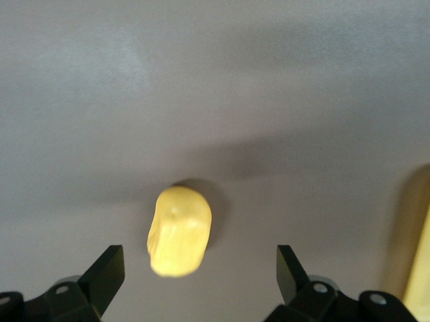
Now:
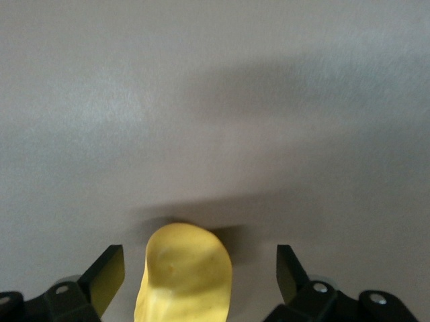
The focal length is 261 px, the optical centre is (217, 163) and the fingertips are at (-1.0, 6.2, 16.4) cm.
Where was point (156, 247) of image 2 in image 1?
[162, 209]
